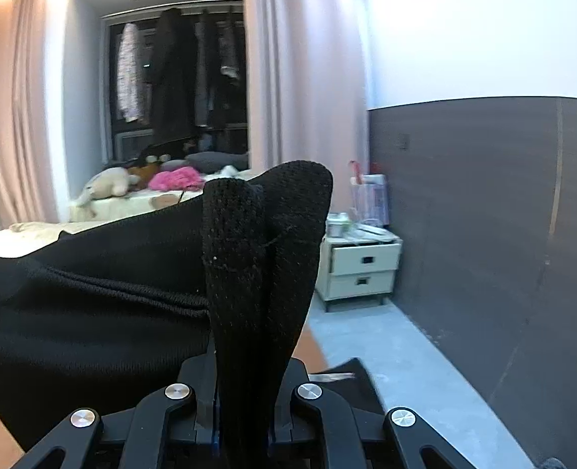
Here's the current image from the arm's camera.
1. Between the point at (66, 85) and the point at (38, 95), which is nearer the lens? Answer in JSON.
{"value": "point at (38, 95)"}
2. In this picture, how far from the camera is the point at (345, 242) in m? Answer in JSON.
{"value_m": 1.66}
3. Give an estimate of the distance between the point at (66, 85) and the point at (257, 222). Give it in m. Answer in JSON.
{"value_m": 2.22}
